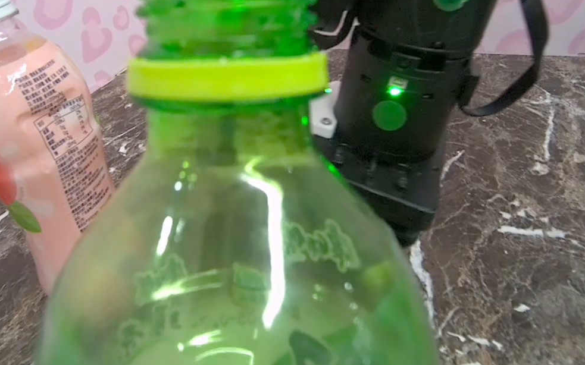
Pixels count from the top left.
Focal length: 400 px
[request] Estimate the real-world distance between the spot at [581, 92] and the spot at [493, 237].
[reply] Around 9.1 in.
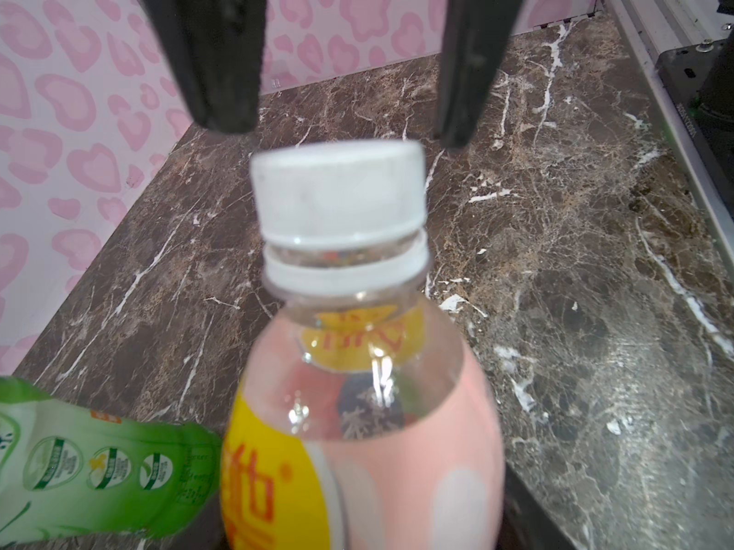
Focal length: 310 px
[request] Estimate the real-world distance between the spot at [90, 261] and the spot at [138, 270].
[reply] Around 5.9 in.
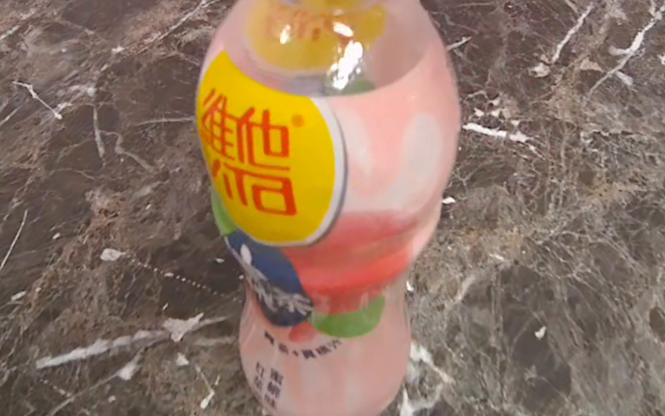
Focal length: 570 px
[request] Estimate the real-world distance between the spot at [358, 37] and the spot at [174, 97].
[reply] Around 10.9 in.
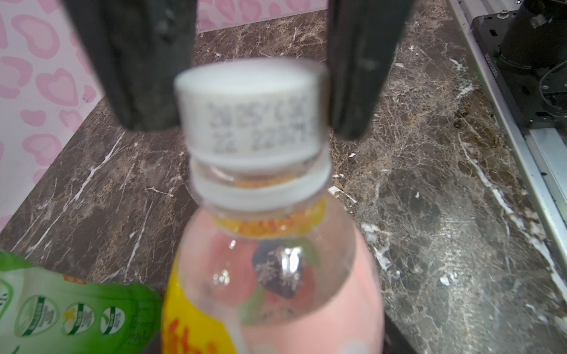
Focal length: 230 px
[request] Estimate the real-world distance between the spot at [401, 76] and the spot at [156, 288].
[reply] Around 16.2 in.
